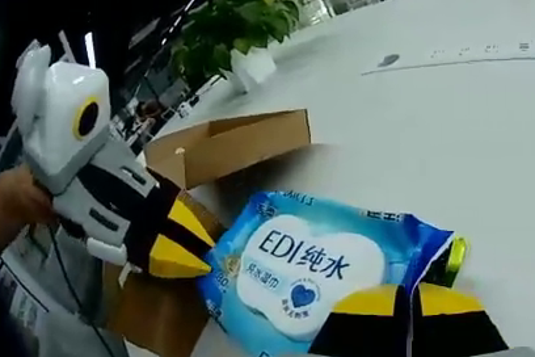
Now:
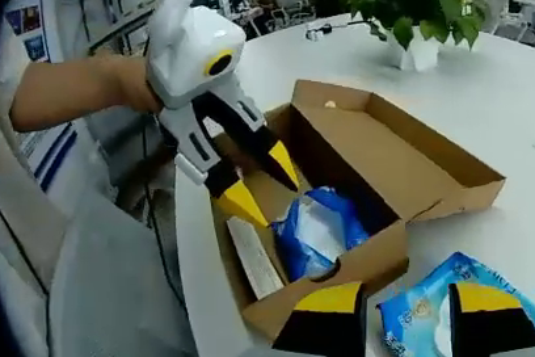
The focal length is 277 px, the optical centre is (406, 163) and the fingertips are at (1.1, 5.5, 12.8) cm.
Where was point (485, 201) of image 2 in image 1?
[300, 140]
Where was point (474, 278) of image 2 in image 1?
[277, 211]
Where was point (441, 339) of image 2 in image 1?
[242, 287]
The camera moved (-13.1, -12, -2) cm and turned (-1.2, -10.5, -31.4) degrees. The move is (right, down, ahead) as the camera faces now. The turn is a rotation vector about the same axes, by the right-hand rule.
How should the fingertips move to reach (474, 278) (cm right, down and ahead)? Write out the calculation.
In image 1: (277, 211)
Lens distortion: too large to triangulate
Depth by eye: about 23.2 cm
Right of the camera: about 6.1 cm
Down from the camera: about 10.6 cm
From the fingertips = (right, down, depth) - fingertips = (6.1, 10.6, 23.2) - (1.1, 5.5, 12.8) = (5.0, 5.1, 10.4) cm
If I closed now, would that point be between the fingertips? no
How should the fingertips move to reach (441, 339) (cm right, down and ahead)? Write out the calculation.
In image 1: (242, 287)
Lens distortion: too large to triangulate
Depth by eye: about 18.4 cm
Right of the camera: about 2.7 cm
Down from the camera: about 13.8 cm
From the fingertips = (right, down, depth) - fingertips = (2.7, 13.8, 18.4) - (1.1, 5.5, 12.8) = (1.6, 8.3, 5.6) cm
If I closed now, would that point be between the fingertips? no
